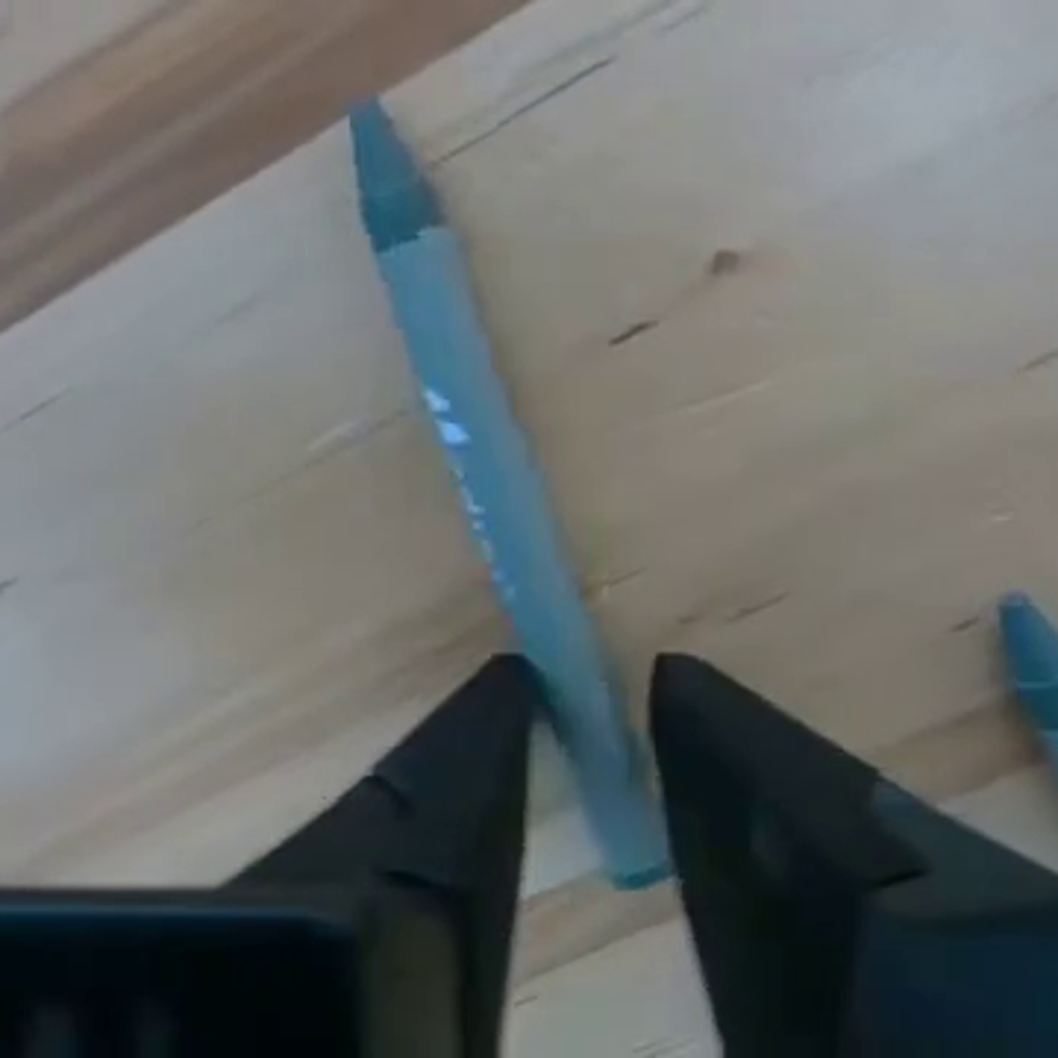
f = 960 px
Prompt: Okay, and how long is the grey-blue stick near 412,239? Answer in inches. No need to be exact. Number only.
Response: 3

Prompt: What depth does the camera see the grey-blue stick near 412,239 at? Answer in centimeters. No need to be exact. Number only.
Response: 9

